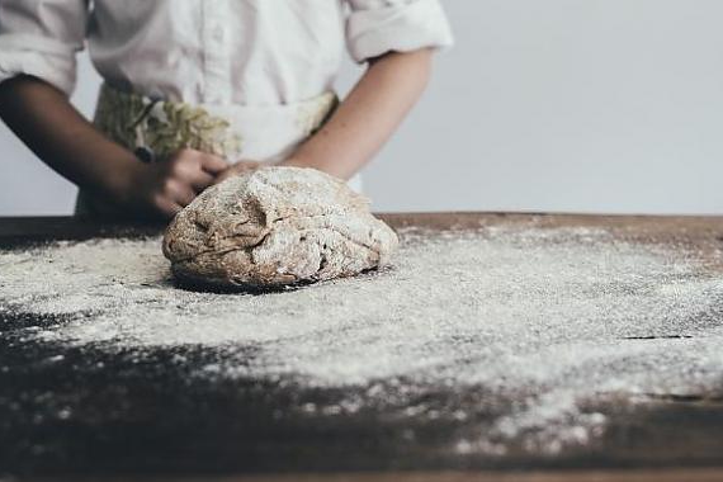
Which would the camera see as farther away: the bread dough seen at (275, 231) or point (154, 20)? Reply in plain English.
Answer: Looks like point (154, 20).
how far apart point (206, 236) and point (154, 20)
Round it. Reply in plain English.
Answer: Straight line: 0.5 m.
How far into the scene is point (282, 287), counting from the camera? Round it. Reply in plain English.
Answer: About 1.7 m from the camera.
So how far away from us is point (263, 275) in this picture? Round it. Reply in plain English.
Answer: Looks like 1.7 m.
